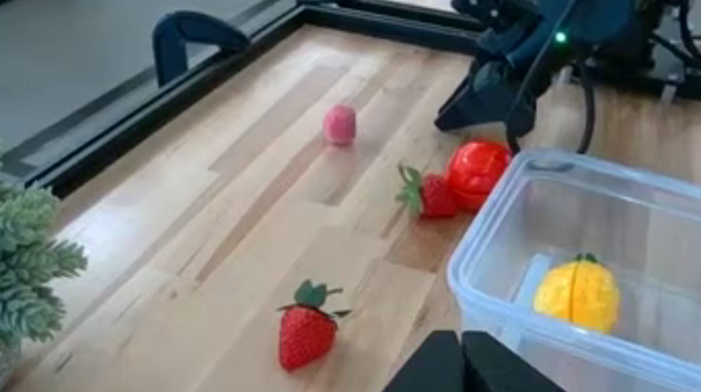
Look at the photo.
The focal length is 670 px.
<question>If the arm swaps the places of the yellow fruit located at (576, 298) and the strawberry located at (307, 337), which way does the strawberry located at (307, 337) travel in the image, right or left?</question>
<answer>right</answer>
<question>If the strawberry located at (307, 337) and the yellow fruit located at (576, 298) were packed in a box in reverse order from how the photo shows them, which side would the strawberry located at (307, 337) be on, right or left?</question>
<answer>right</answer>
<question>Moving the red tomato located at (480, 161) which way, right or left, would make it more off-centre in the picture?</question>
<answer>right</answer>
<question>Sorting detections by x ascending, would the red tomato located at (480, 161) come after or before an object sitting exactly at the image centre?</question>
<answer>after</answer>
